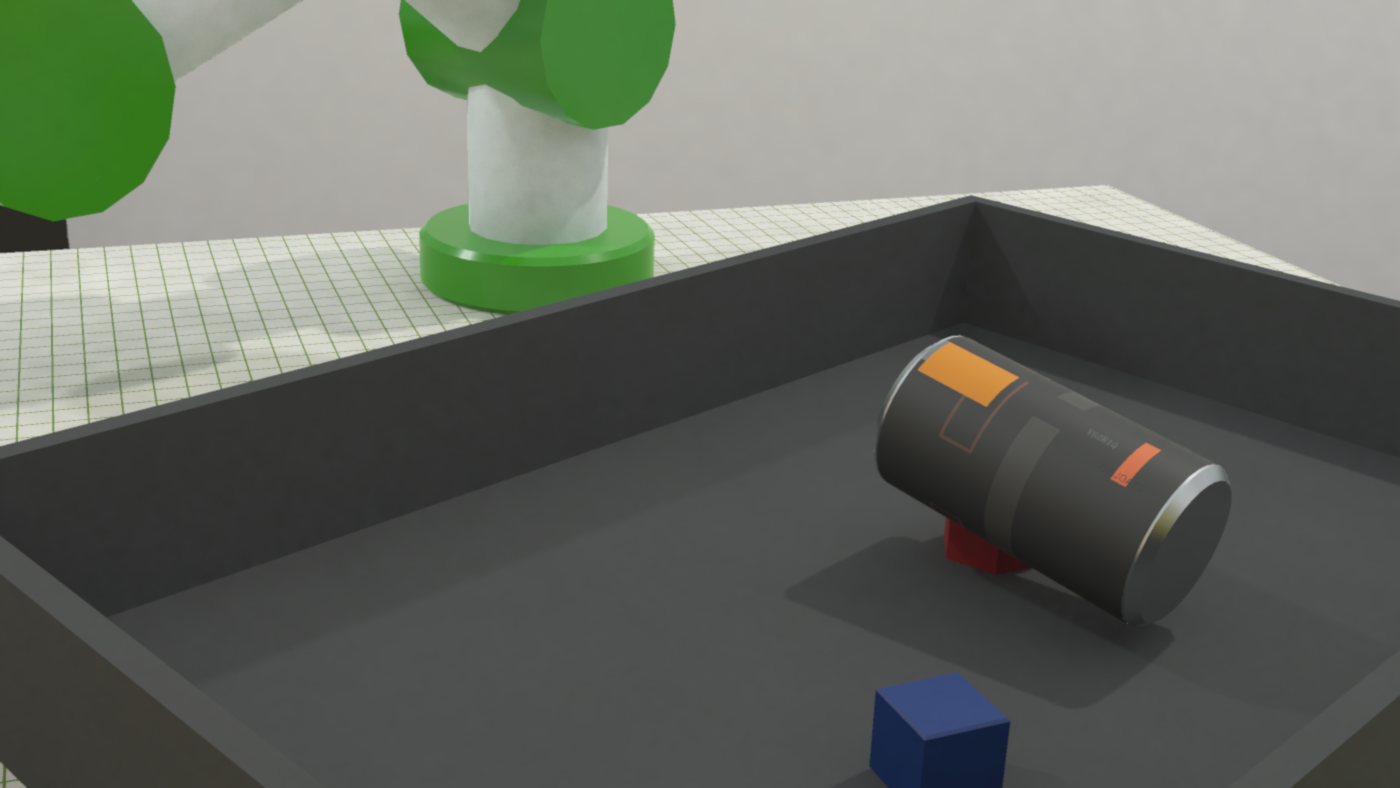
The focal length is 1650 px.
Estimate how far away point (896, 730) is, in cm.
50.9
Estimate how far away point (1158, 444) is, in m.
0.591
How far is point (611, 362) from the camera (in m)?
0.754
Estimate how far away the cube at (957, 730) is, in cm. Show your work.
Real size ≈ 4.3 cm
Opposite edges: (872, 730), (1008, 730)
Size in pixels = 1008 - 872 = 136 px
Distance = focal length × real size / size in pixels = 1650 × 4.3 / 136 = 52.2 cm
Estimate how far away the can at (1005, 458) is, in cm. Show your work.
Real size ≈ 13.3 cm
Opposite edges: (886, 397), (1208, 562)
Size in pixels = √((1208 - 886)² + (562 - 397)²) = 362 px
Distance = focal length × real size / size in pixels = 1650 × 13.3 / 362 = 60.6 cm
